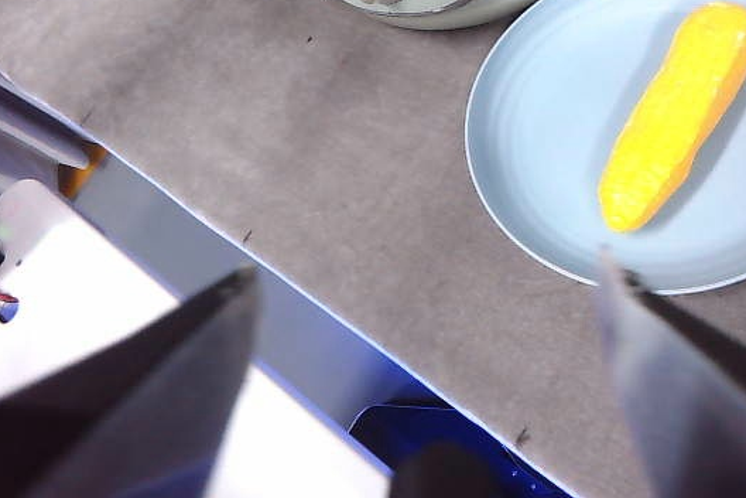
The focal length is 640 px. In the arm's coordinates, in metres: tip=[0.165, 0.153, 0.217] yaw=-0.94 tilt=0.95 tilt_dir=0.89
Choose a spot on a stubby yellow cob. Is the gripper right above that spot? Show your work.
Stubby yellow cob: at (718, 43)
Where the gripper would land: (571, 426)
Gap right in the image: about 0.096 m
Gap up in the image: about 0.169 m
Image right, in the arm's axes = (cos(yaw), sin(yaw)) = (cos(-0.94), sin(-0.94)) = (0.590, -0.808)
Image up, in the arm's axes = (-sin(yaw), cos(yaw)) = (0.808, 0.590)
Move = gap right * image right + gap up * image up = 0.096 * (0.590, -0.808) + 0.169 * (0.808, 0.590) = (0.193, 0.022) m
Goal = tip + move = (0.165, 0.153) + (0.193, 0.022) = (0.358, 0.175) m
Length of the move = sqrt(0.193^2 + 0.022^2) = 0.194 m
Lined up (within 0.02 m)? 0.194 >= 0.02, so no
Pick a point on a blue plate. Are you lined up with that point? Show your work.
Blue plate: at (560, 82)
Where the gripper would land: (571, 426)
Gap right in the image: about 0.014 m
Gap up in the image: about 0.190 m
Image right, in the arm's axes = (cos(yaw), sin(yaw)) = (cos(-0.94), sin(-0.94)) = (0.590, -0.808)
Image up, in the arm's axes = (-sin(yaw), cos(yaw)) = (0.808, 0.590)
Move = gap right * image right + gap up * image up = 0.014 * (0.590, -0.808) + 0.190 * (0.808, 0.590) = (0.162, 0.101) m
Goal = tip + move = (0.165, 0.153) + (0.162, 0.101) = (0.327, 0.254) m
Length of the move = sqrt(0.162^2 + 0.101^2) = 0.191 m
Lined up (within 0.02 m)? 0.191 >= 0.02, so no
